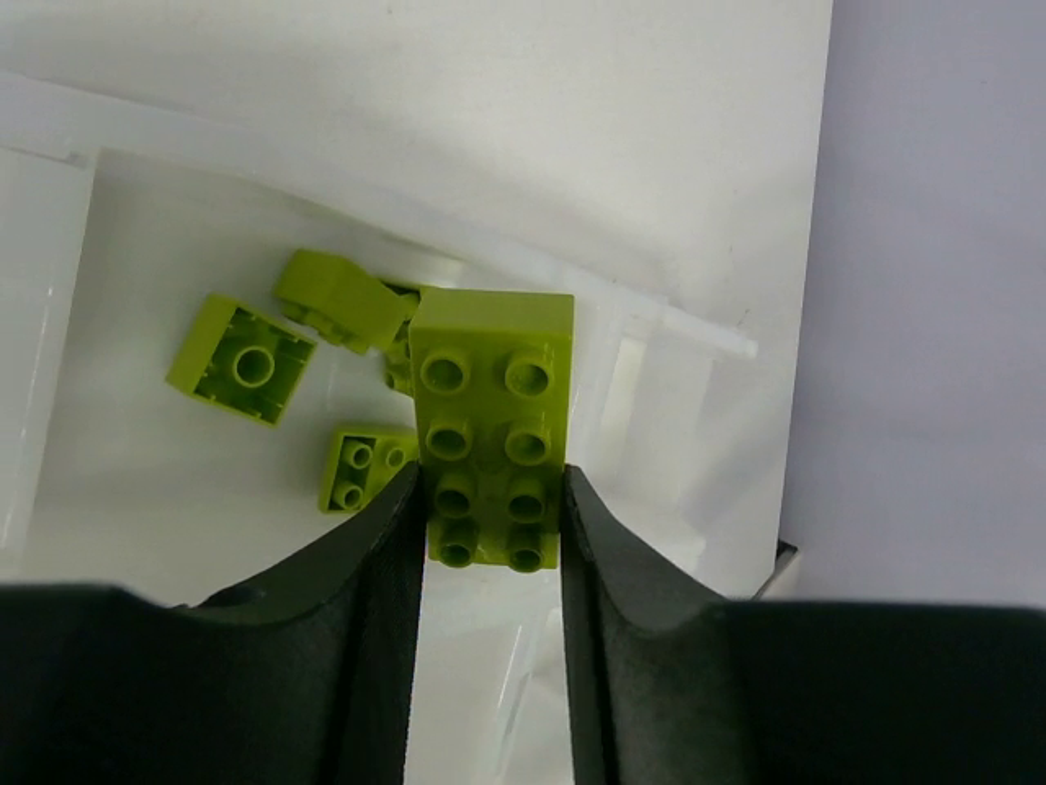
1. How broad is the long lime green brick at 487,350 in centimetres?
3.0 centimeters
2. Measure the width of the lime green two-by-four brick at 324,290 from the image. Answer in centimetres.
2.6 centimeters
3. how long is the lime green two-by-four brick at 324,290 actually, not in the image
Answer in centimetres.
4.3 centimeters
